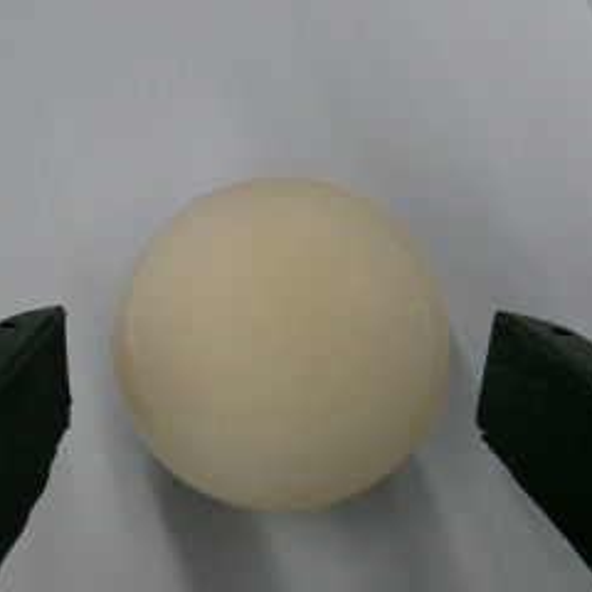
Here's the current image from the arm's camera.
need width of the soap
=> About 6.3 centimetres
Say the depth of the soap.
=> About 9.9 centimetres
